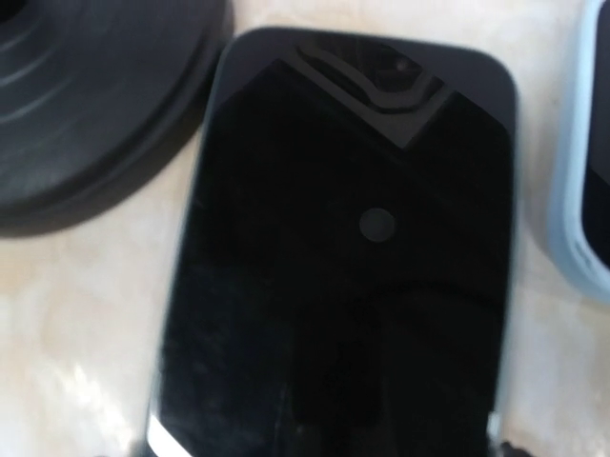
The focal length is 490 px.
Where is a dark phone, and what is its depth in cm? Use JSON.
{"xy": [596, 197], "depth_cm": 8.6}
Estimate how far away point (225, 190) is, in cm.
10.4
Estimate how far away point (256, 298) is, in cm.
9.8
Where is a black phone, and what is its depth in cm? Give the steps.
Location: (337, 305)
Opposite edges: (183, 236), (509, 276)
Apparent size = √((509 − 183)² + (276 − 236)²) = 328 px
True size ≈ 6.9 cm
Distance from the camera = focal length × true size ÷ apparent size = 490 × 6.9 ÷ 328 = 10.3 cm
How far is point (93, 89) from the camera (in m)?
0.104
